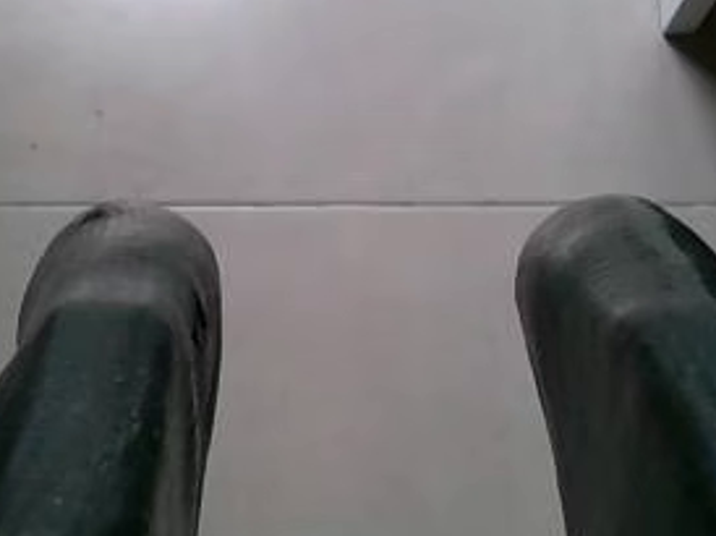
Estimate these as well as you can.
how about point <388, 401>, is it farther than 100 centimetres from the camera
no
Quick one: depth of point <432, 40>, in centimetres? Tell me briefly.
Estimated at 64.0 centimetres.
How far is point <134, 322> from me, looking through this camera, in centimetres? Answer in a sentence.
Point <134, 322> sits about 7.3 centimetres away.
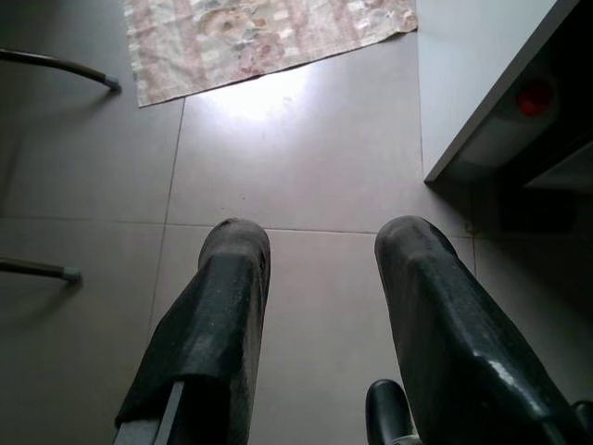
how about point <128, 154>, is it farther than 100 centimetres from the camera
no
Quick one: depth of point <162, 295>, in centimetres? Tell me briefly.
Estimated at 71.1 centimetres.
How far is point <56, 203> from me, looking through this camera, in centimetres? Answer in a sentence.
Point <56, 203> sits about 81.7 centimetres away.
